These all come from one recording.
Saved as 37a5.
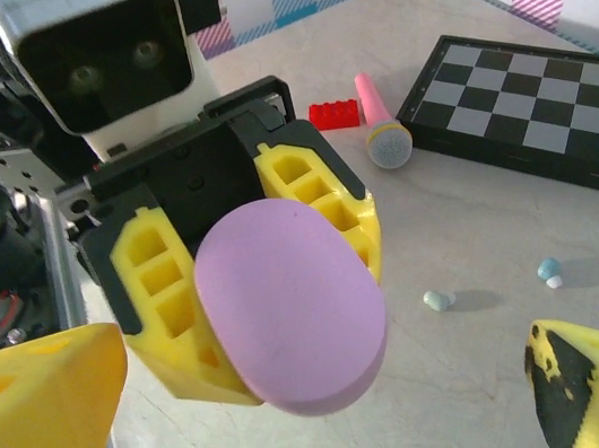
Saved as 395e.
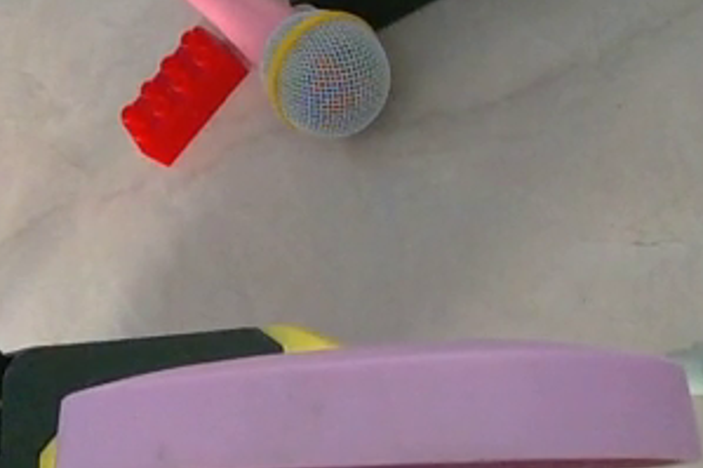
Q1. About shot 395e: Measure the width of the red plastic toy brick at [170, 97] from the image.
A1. 1.4 inches

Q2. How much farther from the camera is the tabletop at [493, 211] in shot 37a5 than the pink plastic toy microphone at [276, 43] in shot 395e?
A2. 3.4 inches

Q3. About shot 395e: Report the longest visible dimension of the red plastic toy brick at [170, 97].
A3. 2.6 inches

